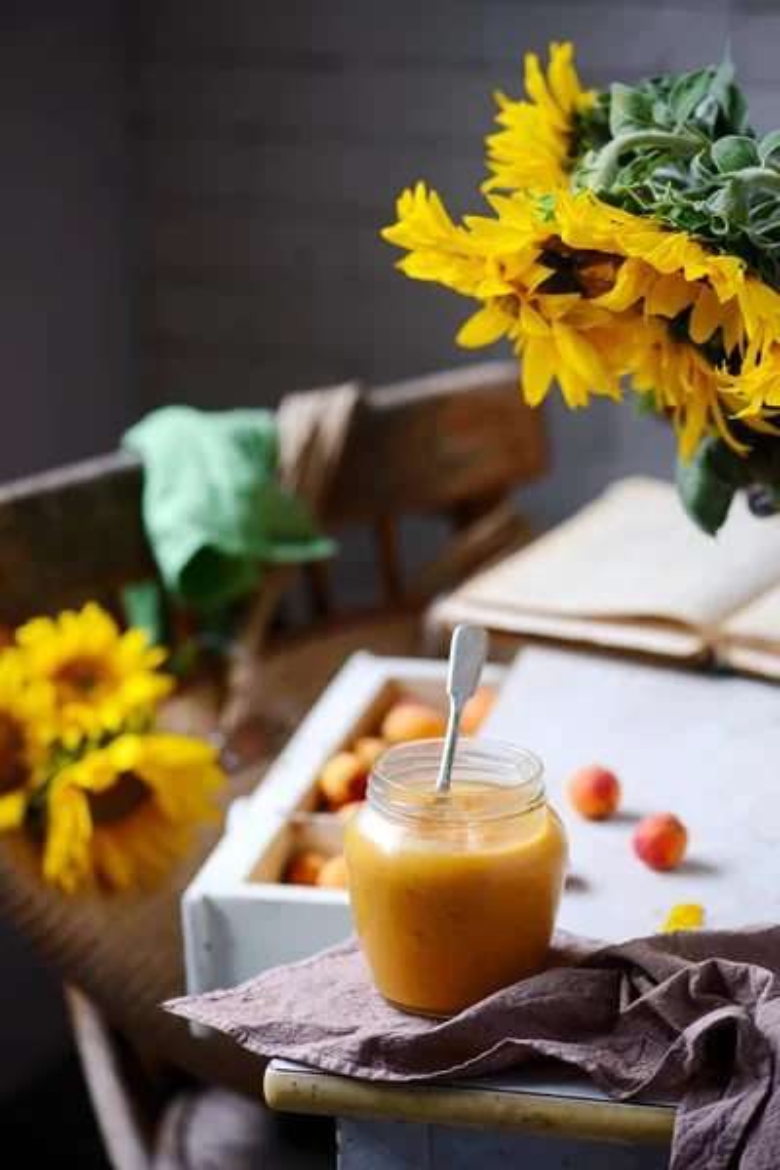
### I'm about to grab the glass jar. How wide is it? No need to be exact. Reply in plain English.
Somewhere near 84 millimetres.

### The white wooden crate at (283, 827) and the book page at (578, 630): distance? No need to be exact. Reply in plain English.
The distance is about 253 millimetres.

